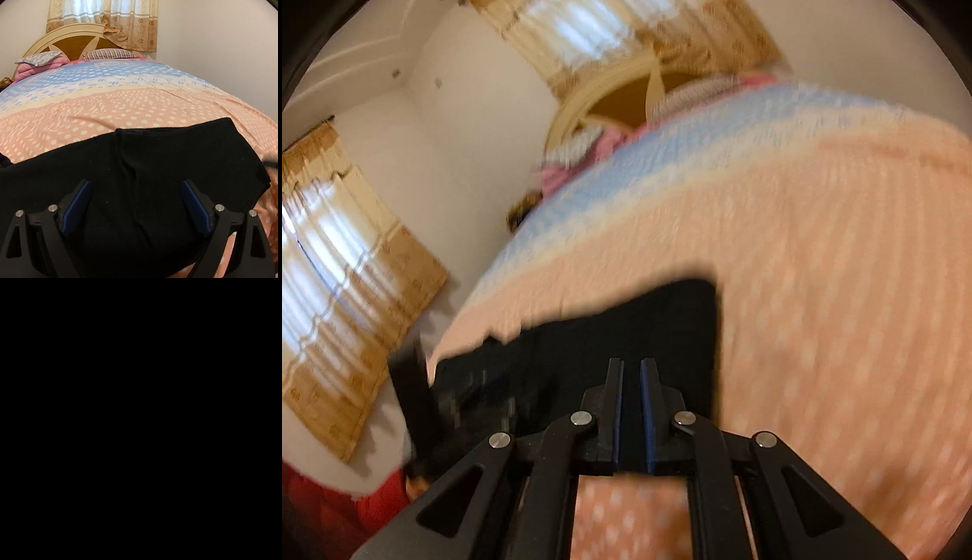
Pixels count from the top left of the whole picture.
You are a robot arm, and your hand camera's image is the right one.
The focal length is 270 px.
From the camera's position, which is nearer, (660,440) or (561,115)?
(660,440)

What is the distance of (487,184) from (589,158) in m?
1.307

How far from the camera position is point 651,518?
115 mm

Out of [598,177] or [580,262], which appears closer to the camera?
[580,262]

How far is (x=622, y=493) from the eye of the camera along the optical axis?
13.8cm

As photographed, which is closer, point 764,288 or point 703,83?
point 764,288

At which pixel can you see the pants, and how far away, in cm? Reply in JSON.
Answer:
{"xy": [627, 319], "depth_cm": 22.0}

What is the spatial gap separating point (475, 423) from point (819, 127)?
1.983ft

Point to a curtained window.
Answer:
(347, 302)

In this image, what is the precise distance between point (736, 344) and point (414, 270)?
191.1 cm

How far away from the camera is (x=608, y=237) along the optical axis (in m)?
0.431

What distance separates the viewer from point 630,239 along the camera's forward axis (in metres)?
0.367

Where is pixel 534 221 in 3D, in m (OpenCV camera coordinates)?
(-0.423, -0.329, 1.084)

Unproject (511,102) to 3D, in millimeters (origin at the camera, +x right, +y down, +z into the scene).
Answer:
(-923, -1502, 1488)

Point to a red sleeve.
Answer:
(368, 504)

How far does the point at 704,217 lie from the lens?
291mm

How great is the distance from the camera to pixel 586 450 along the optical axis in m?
0.065

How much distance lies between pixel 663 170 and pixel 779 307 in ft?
1.614

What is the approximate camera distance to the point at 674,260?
0.258 metres

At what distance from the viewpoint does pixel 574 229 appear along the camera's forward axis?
23.83 inches
